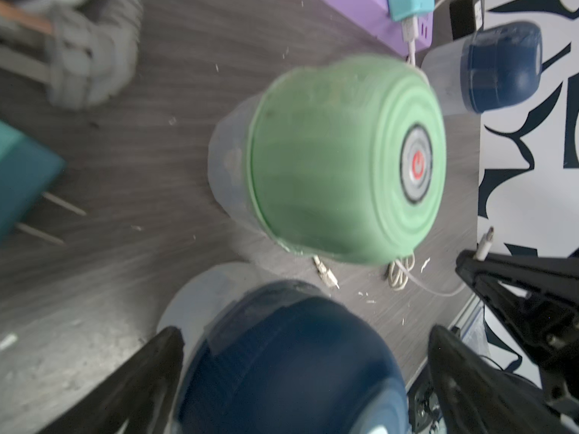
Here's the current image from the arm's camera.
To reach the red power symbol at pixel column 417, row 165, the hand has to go right.
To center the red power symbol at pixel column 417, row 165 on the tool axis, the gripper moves 44 millimetres right and 56 millimetres up.
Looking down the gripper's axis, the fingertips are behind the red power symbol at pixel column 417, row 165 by 27 millimetres.
